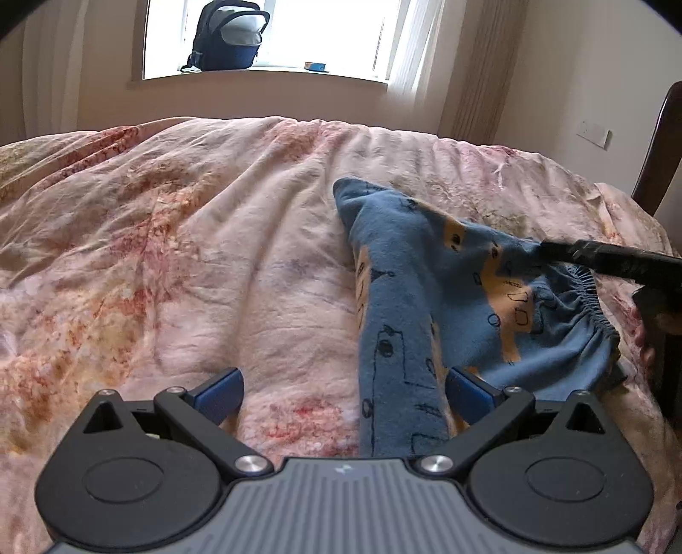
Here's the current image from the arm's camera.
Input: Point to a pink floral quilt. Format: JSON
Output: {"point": [171, 255]}
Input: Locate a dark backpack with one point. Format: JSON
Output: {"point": [227, 38]}
